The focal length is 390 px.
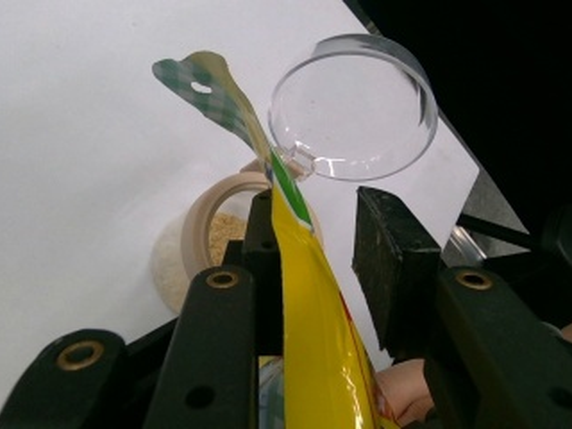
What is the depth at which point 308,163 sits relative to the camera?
217mm

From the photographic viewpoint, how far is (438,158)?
449mm

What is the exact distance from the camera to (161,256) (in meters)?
0.269

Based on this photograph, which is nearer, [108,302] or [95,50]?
[108,302]

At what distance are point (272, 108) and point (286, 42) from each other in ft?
0.730

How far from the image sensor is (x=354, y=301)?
34.2 centimetres

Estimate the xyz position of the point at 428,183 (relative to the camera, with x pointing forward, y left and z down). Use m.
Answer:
(0.429, -0.157, -0.035)

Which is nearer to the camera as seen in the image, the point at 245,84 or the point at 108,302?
the point at 108,302

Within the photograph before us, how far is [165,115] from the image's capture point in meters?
0.295

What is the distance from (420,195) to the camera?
0.419 m

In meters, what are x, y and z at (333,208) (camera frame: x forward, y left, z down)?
(0.355, -0.043, -0.006)

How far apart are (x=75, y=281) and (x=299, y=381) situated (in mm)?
215

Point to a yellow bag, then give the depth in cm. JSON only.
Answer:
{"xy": [311, 313], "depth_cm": 7.7}

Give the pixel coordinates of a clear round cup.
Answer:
(353, 108)

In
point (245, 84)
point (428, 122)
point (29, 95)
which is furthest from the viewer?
point (245, 84)

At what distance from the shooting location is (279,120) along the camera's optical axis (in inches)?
7.72

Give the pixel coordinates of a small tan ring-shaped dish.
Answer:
(213, 222)

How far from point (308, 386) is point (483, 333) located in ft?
0.102

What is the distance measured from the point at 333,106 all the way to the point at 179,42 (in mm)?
187

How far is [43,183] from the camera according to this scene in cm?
24.3
